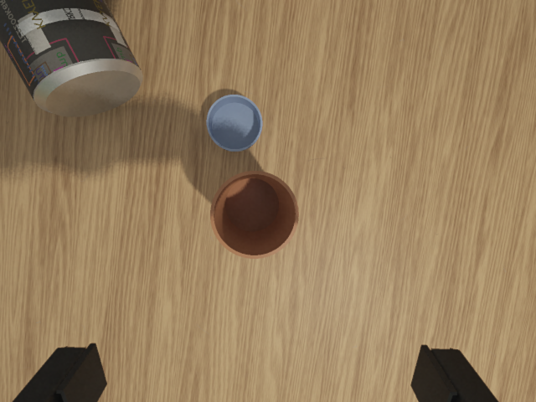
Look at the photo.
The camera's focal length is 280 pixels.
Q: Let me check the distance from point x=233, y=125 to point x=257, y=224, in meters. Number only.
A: 0.081
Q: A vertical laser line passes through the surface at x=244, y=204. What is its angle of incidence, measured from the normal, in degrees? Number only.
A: 0
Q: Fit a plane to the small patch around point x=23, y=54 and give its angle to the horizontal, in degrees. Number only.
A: 28
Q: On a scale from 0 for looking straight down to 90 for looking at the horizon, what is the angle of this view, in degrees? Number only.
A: 6
